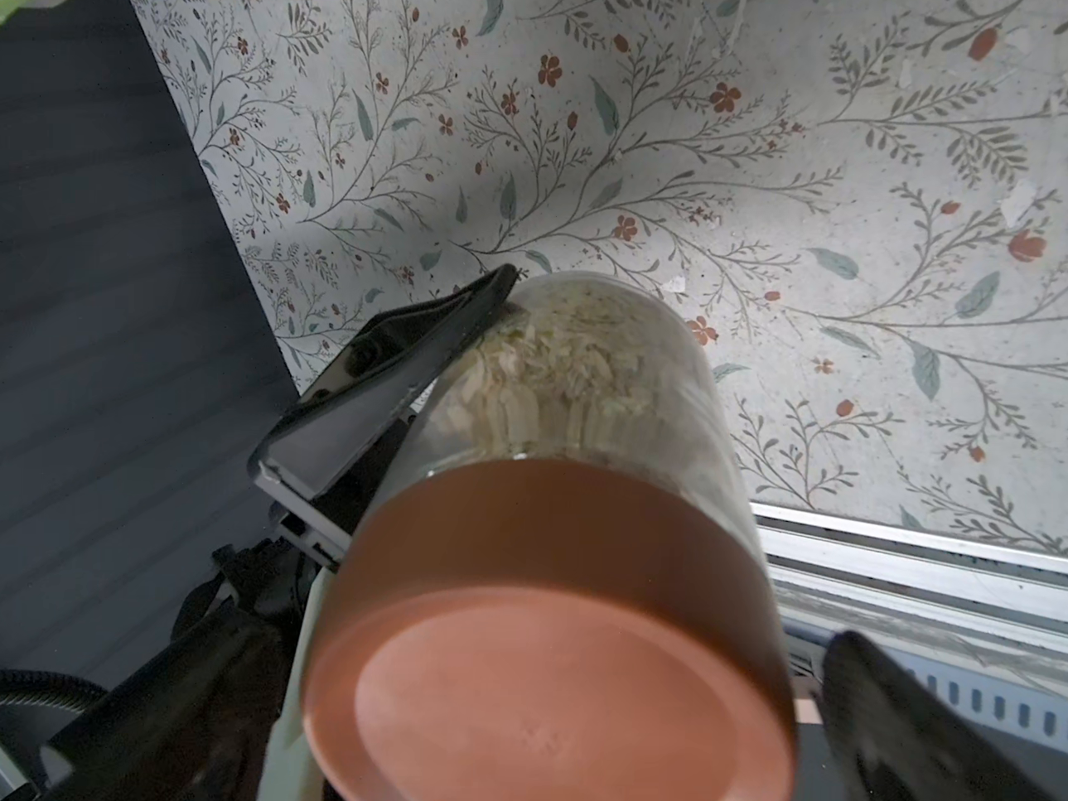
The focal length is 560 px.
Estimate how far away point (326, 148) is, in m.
0.470
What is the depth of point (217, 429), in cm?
67.3
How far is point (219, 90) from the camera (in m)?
0.521
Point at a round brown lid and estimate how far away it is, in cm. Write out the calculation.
Pixel: (532, 716)
Opposite edges: (305, 682), (793, 757)
Span in the image = sqrt((793 - 305)**2 + (757 - 682)**2) = 494 px
Actual span ~ 7.2 cm
Depth = focal length * actual span / span in the image = 560 * 7.2 / 494 = 8.2 cm
